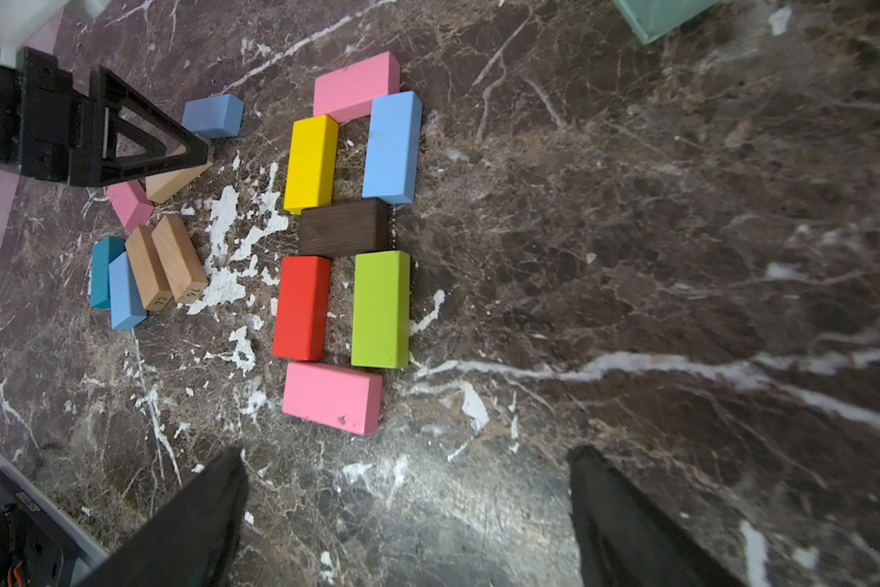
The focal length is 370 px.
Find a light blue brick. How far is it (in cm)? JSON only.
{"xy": [393, 148], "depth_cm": 22.0}
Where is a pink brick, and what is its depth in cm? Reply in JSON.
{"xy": [349, 88], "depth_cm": 24.5}
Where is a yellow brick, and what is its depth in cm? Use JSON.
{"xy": [312, 157], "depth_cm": 25.0}
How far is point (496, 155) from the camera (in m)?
0.206
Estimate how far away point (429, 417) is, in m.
0.199
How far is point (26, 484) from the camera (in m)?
0.382
